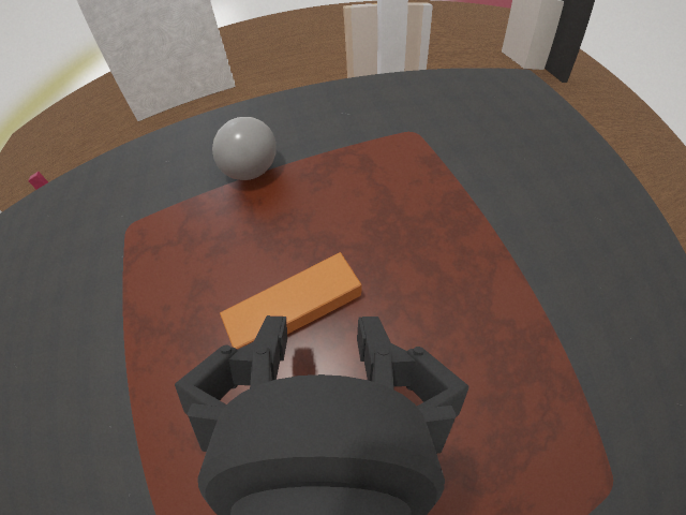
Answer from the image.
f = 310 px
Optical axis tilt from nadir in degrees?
30

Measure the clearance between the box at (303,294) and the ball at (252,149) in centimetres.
10

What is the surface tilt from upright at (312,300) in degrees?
90

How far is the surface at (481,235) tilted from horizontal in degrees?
0

